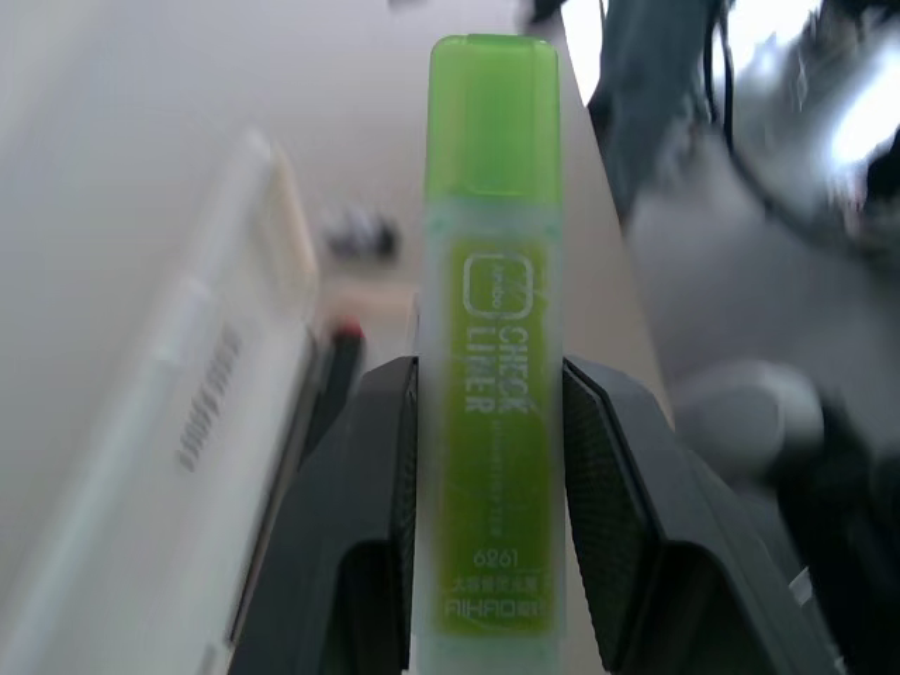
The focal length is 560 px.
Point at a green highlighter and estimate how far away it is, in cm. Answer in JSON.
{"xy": [488, 549], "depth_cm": 8.3}
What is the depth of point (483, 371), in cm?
8.5
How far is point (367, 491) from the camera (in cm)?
6.1
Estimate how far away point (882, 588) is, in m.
0.340
